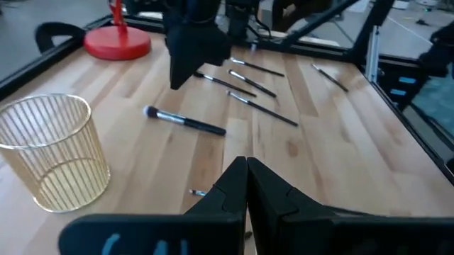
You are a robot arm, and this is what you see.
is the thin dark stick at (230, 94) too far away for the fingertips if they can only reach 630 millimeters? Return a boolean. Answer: false
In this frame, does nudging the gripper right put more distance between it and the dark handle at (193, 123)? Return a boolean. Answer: true
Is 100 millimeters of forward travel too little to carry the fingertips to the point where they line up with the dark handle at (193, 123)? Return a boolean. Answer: true
